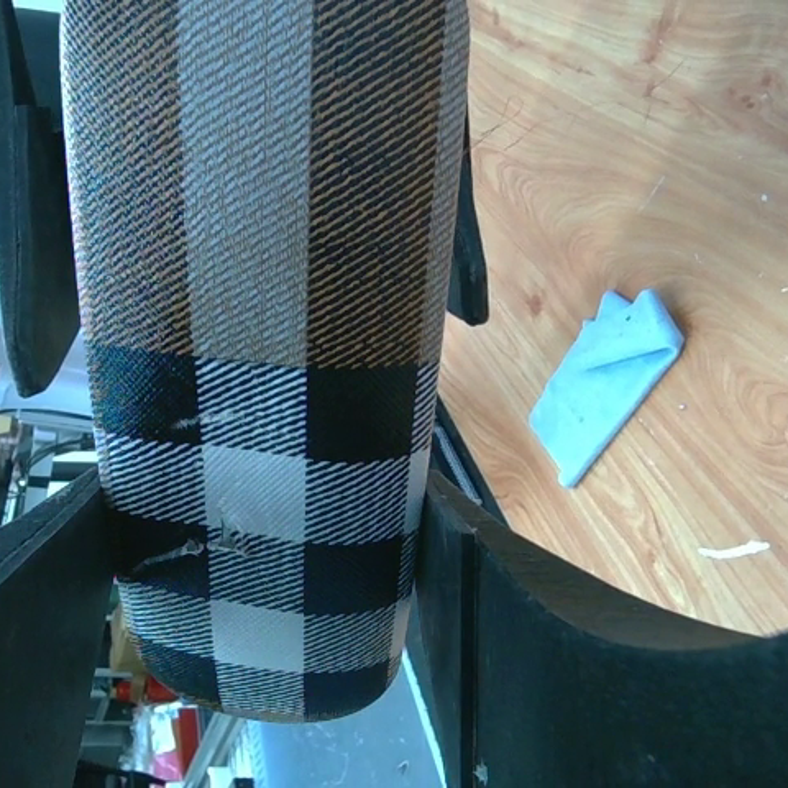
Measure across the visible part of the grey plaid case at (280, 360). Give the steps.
Actual size ≈ 5.6 cm
Edge pixels: (89, 360), (437, 360)
Size in pixels = 437 - 89 = 348 px
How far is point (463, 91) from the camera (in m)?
0.10
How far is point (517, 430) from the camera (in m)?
0.47
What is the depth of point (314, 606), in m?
0.13
